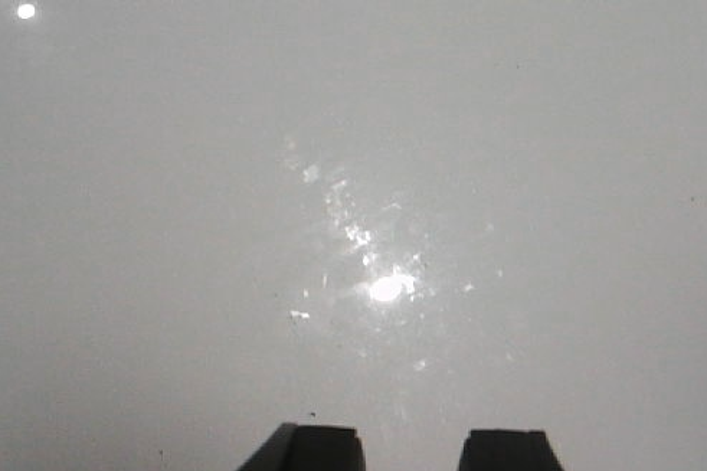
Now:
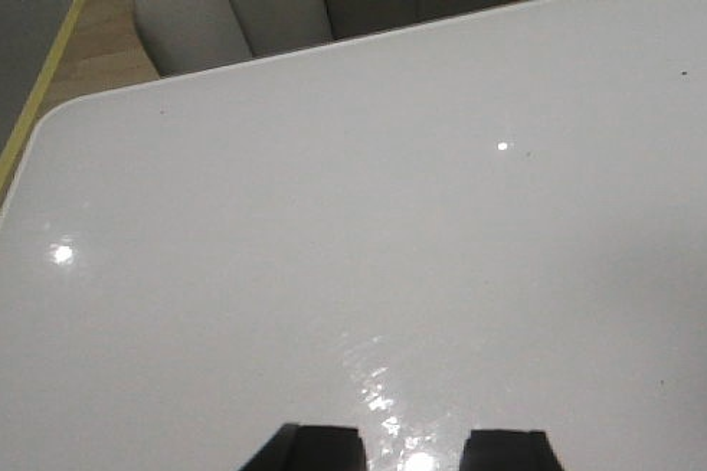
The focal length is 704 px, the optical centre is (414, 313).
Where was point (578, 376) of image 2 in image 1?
[604, 189]
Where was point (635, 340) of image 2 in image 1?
[672, 159]
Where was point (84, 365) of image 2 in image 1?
[54, 101]
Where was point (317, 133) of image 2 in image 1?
out of view
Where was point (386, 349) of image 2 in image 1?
[398, 132]
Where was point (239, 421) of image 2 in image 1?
[229, 187]
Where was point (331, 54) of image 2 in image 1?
out of view
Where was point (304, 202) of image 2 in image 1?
out of view
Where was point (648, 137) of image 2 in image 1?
out of view
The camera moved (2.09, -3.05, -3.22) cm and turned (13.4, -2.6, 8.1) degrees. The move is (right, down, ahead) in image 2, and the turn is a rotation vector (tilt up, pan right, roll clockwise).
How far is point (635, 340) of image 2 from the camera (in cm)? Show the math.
In image 1: (672, 159)
Lens distortion: small
Without the rotation = (672, 159) rotated by (-13.4, 2.6, -8.1) degrees = (688, 288)
Parallax in x = 688 - 635 = 53 px
Pixels from centre = 688 - 414 = 274 px
Depth = (focal length * move right - pixels from centre * move ahead) / parallax = (704 * 2.09 - 274 * (-3.22)) / 53 = (1471.36 - (-882.28)) / 53 = 2353.64 / 53 = 44.4 cm
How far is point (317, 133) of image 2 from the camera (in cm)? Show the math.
In image 1: out of view, so can't triangulate
Depth ~ 64.5 cm
